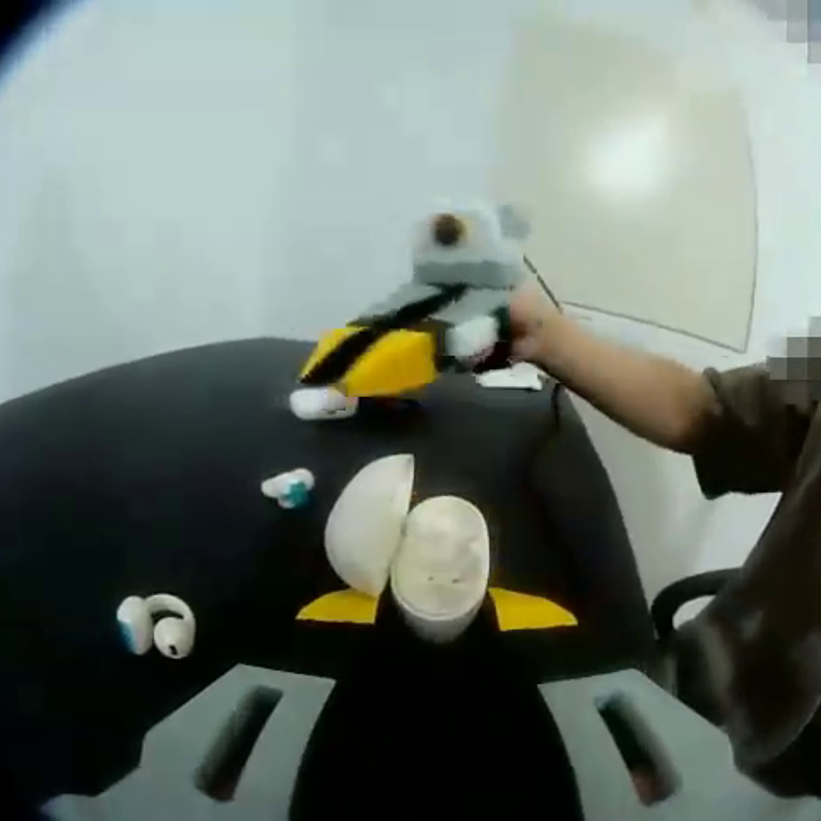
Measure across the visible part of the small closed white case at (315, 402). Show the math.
Physical size ≈ 5.7 cm
Endpoints: (289, 402), (356, 402)
Size in pixels = 356 − 289 = 67 px
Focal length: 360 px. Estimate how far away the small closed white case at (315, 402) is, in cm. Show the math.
Distance from the camera = focal length × physical size / size in pixels = 360 × 5.7 / 67 = 30.6 cm
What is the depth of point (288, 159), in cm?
62.3
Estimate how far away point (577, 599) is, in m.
0.131
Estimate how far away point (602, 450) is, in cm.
65.8
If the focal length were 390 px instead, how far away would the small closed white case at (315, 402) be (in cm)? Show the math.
Distance from the camera = focal length × physical size / size in pixels = 390 × 5.7 / 67 = 33.2 cm
